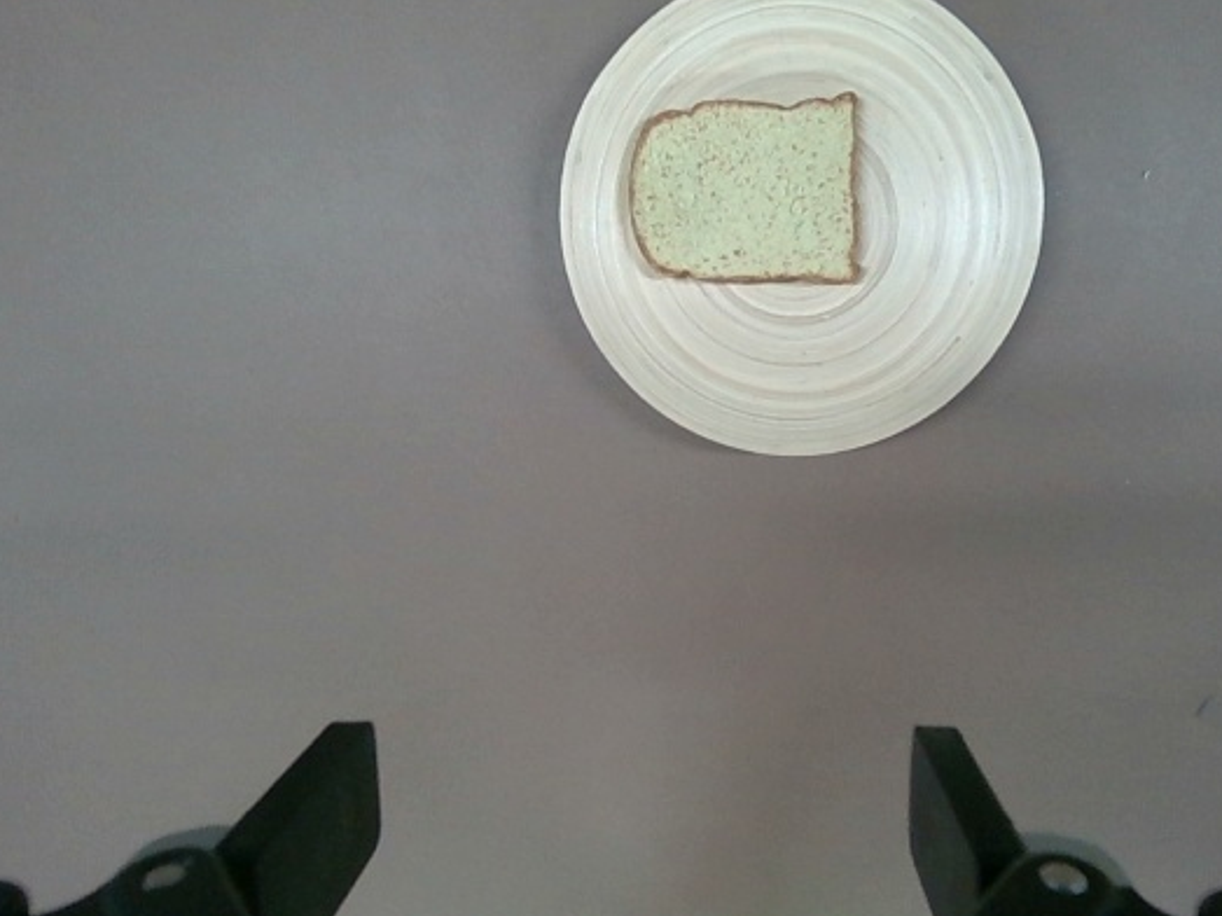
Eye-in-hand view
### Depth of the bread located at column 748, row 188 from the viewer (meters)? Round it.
0.57 m.

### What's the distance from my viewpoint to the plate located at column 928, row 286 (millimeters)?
586 mm.

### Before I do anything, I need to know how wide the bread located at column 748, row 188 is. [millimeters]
141 mm.

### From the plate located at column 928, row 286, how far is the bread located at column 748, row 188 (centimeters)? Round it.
13 cm.

